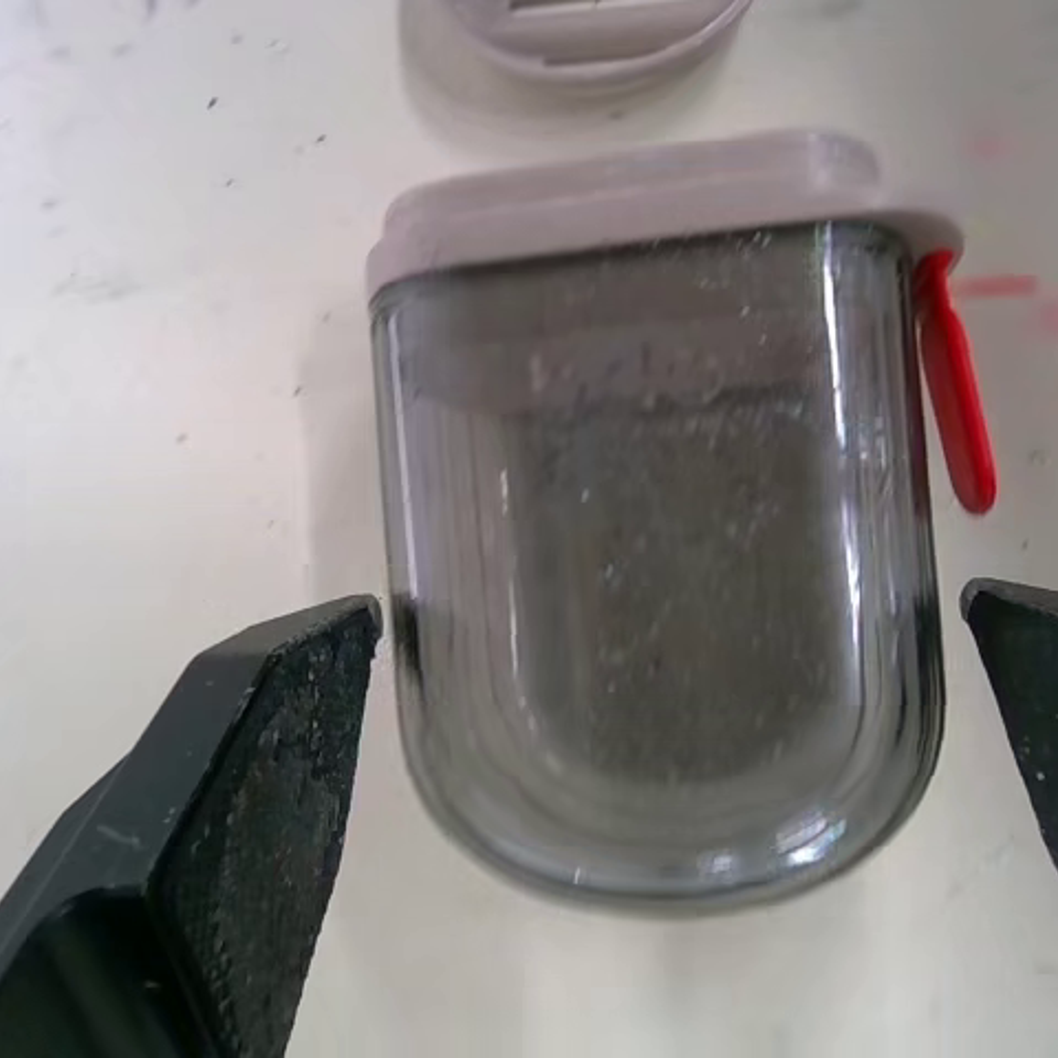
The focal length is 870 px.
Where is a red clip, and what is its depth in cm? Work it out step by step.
Pixel: (946, 353)
Edges: (926, 257), (979, 511)
Apparent size = sqrt((979 - 926)**2 + (511 - 257)**2) = 259 px
True size ~ 3.5 cm
Distance = focal length * true size / apparent size = 870 * 3.5 / 259 = 11.8 cm
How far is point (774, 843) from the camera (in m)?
0.091
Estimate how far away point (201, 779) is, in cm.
6.2
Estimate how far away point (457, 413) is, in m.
0.095
